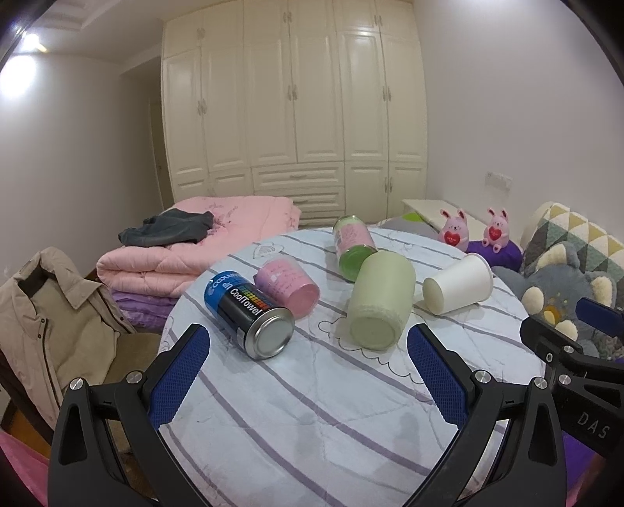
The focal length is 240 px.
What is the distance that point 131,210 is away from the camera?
8.155ft

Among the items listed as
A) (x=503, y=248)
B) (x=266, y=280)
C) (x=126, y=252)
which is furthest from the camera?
(x=126, y=252)

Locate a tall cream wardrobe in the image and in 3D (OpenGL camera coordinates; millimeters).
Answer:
(296, 117), at (-84, 1132, -1735)

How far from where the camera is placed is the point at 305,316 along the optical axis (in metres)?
0.30

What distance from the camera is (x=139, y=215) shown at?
2.65 metres

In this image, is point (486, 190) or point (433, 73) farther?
point (433, 73)

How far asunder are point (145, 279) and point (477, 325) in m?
1.10

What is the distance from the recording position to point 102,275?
866mm

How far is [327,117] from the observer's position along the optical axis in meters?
1.74

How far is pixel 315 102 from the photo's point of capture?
1.68 meters

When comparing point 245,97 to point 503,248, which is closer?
point 503,248

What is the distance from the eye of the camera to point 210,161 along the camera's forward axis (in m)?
1.87

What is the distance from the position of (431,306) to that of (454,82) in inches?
72.26

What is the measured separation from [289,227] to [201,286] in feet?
3.04

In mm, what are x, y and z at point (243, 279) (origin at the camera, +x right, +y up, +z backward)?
(-77, -29, -287)

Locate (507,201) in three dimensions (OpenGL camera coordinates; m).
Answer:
(1.130, 0.311, -0.980)

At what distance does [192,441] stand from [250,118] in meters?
2.08

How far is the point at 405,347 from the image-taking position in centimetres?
24.0
